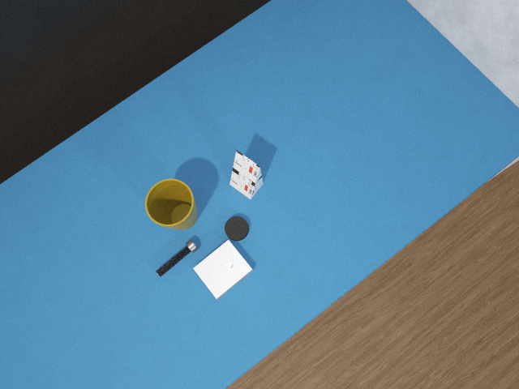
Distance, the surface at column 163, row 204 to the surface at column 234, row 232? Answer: 14.5 cm
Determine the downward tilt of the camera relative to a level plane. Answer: 74°
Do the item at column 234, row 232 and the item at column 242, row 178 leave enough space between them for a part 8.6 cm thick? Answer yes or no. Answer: no
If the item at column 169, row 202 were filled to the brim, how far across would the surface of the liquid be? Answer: 8.0 cm
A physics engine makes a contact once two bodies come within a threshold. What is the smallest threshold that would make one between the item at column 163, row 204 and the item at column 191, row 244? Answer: 2.2 cm
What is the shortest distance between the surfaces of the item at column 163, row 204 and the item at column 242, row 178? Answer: 8.3 cm
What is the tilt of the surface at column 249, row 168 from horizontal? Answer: 68°
